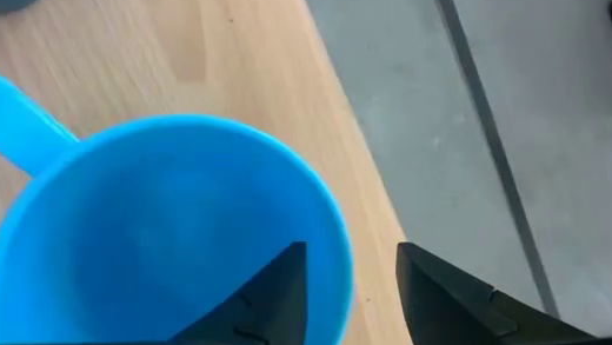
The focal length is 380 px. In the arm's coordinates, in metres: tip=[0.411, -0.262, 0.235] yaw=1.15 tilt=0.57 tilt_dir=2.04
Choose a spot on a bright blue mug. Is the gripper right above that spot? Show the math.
Bright blue mug: pixel (152, 241)
Where the gripper would land: (346, 255)
Gap right in the picture ≈ -0.058 m
Gap up in the picture ≈ 0.004 m
Picture right, in the arm's axes = (cos(yaw), sin(yaw)) = (cos(1.15), sin(1.15)) = (0.408, 0.913)
Picture up, in the arm's axes = (-sin(yaw), cos(yaw)) = (-0.913, 0.408)
Move = gap right × picture right + gap up × picture up = -0.058 × (0.408, 0.913) + 0.004 × (-0.913, 0.408) = (-0.027, -0.051) m
Goal = tip + move = (0.411, -0.262) + (-0.027, -0.051) = (0.384, -0.313) m
Length of the move = √((-0.027)² + (-0.051)²) = 0.058 m
Lined up (within 0.02 m)? 0.058 ≥ 0.02, so no
